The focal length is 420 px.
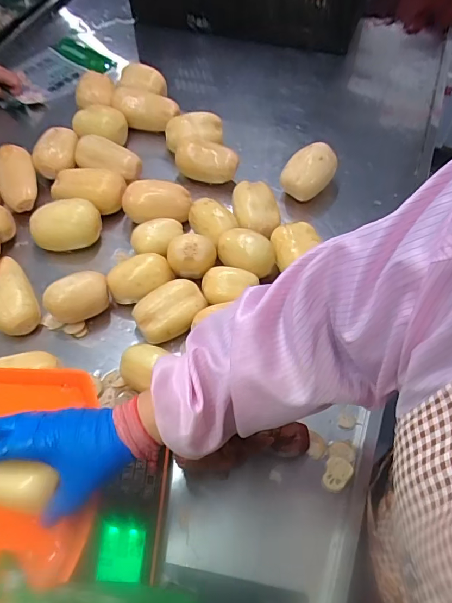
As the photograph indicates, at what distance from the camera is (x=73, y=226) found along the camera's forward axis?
29.11 inches

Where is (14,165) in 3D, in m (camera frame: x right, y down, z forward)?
(-0.387, -0.232, 0.817)

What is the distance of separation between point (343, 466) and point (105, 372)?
381 mm

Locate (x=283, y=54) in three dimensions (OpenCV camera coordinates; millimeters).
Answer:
(138, -567, 1109)

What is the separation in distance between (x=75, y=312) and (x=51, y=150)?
0.366 m

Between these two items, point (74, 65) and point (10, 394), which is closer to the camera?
point (10, 394)

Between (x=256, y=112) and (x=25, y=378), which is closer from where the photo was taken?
(x=25, y=378)

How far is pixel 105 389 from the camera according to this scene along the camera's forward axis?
2.020ft

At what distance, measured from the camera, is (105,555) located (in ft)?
1.398

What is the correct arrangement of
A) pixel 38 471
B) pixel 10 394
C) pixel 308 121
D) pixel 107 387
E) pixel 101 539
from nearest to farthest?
pixel 38 471
pixel 101 539
pixel 10 394
pixel 107 387
pixel 308 121

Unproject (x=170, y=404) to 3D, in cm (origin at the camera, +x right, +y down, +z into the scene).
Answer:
(-4.9, 9.6, 35.4)

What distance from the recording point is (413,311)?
292 millimetres

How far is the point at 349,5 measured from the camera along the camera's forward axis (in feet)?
3.463

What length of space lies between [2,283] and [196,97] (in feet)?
2.071

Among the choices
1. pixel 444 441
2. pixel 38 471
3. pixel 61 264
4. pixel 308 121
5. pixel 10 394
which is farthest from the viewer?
pixel 308 121

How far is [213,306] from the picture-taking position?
2.081ft

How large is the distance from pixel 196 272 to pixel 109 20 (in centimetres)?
83.2

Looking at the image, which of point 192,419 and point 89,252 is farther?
point 89,252

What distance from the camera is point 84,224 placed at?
742 millimetres

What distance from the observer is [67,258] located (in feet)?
2.548

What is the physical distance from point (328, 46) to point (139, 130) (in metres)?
0.519

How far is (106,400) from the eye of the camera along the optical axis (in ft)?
1.992

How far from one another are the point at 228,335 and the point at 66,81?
2.980 feet
